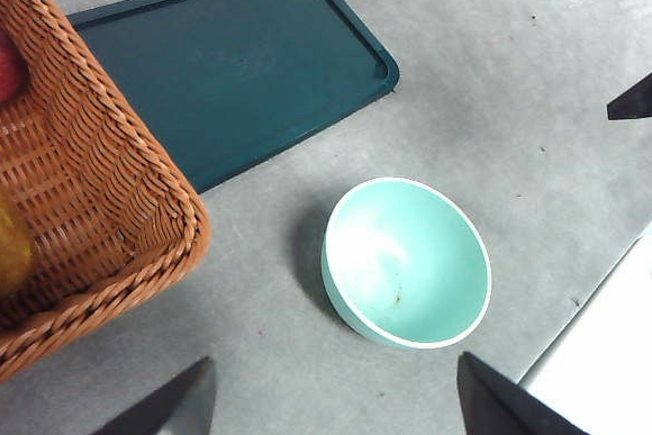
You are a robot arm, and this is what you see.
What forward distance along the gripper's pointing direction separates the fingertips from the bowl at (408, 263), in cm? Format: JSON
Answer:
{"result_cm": 26.6}
